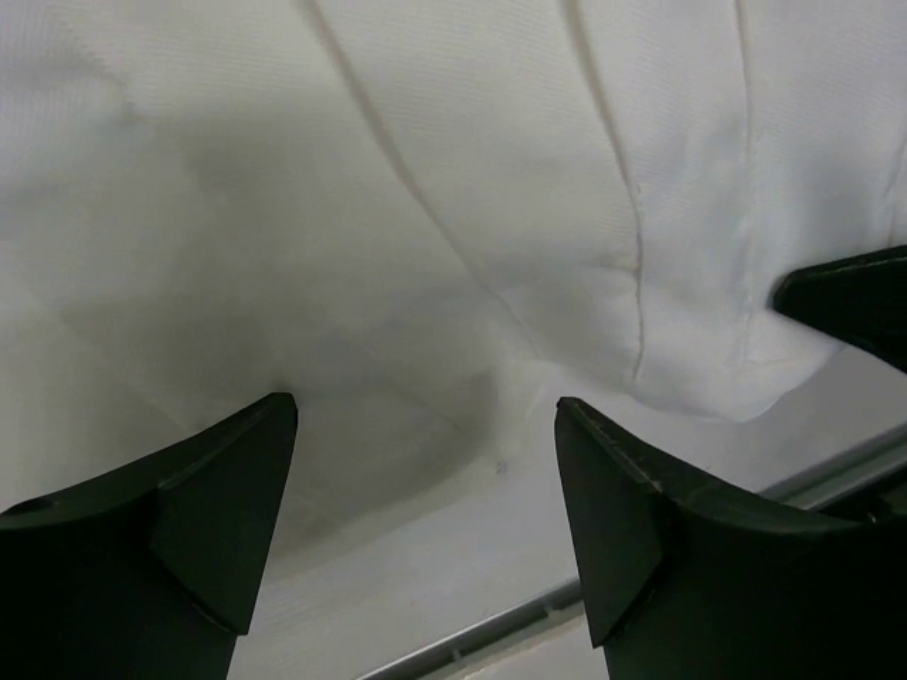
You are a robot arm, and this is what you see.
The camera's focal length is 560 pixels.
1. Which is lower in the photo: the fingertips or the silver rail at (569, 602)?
the silver rail at (569, 602)
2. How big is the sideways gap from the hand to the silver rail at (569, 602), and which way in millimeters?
right: 75 mm
